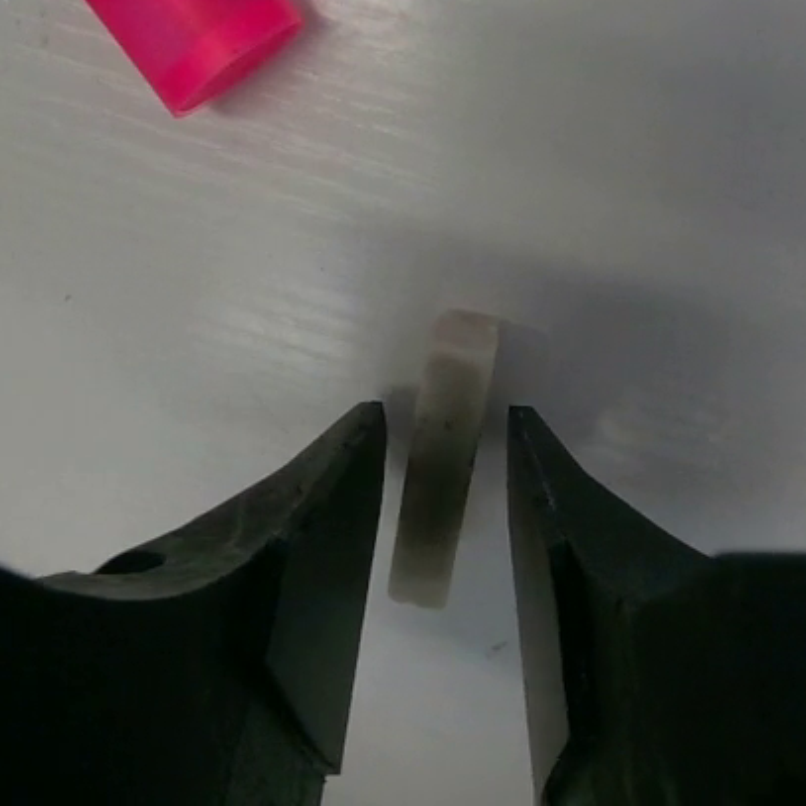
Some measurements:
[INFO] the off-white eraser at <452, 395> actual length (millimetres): 56
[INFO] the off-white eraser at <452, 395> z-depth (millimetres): 133
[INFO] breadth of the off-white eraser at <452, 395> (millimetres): 11
